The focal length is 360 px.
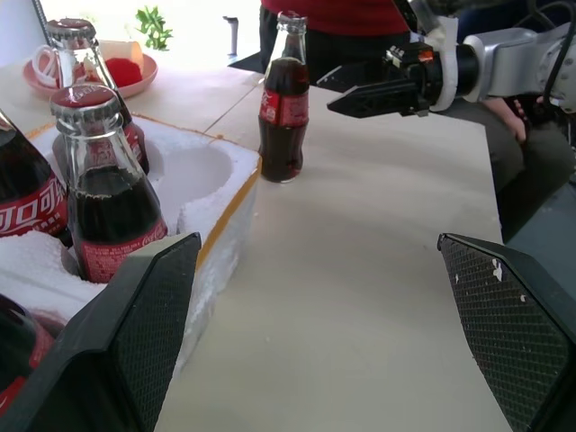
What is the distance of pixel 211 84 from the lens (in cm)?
62.8

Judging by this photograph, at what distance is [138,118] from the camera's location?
1.016ft

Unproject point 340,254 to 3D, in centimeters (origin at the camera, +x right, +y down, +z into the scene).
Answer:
(5.3, 3.6, 34.8)

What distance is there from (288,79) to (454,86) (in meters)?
0.157

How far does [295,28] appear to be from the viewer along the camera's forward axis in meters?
0.336

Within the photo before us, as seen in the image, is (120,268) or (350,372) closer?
(120,268)

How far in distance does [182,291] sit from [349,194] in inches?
13.81

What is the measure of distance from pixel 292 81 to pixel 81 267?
0.258 metres

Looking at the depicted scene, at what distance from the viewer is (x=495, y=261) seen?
7.7cm

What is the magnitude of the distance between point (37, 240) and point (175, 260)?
0.557ft

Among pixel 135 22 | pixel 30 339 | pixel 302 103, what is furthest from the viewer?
pixel 135 22

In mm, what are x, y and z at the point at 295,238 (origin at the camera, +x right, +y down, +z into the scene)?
(9, 21, 358)

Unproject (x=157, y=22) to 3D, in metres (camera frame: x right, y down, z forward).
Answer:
(-0.481, -0.725, 1.313)

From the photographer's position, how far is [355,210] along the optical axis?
1.319 ft

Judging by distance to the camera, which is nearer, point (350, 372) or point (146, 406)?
point (146, 406)

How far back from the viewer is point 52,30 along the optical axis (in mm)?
227

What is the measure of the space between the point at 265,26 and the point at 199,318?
785 millimetres

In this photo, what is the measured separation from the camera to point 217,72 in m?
0.669

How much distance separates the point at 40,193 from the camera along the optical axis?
0.215 metres

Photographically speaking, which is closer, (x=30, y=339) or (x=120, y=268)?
(x=120, y=268)

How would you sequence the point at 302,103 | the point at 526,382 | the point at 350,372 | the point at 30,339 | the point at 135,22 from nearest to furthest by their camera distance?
the point at 526,382 < the point at 30,339 < the point at 350,372 < the point at 302,103 < the point at 135,22

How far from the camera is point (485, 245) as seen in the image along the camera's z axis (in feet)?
0.277

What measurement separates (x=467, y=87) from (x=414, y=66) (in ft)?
0.190
